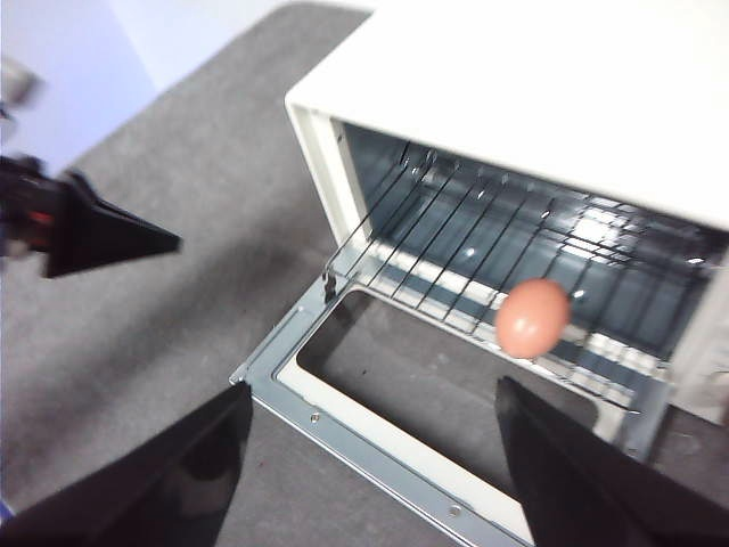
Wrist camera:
Find the depth of the point at (305, 91). [inches]
13.9

Taking the point at (547, 440) as the closer one, how much farther is the point at (41, 182) in inches?
8.1

Let me know how far beyond the point at (609, 238) the point at (17, 288) sits along the viewing direction. [inches]
6.0

Q: distance between the point at (17, 288) and the point at (254, 316) in inches?
11.8

Depth to the point at (691, 480), please. [inches]
13.7

depth from camera for the point at (254, 316)
[inches]
19.7

